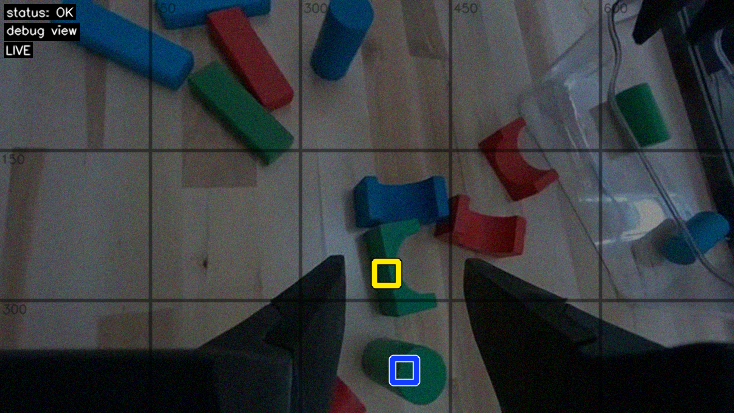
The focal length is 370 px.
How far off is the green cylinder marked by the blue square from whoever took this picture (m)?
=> 0.195
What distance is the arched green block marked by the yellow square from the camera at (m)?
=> 0.242
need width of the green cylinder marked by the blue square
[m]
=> 0.029
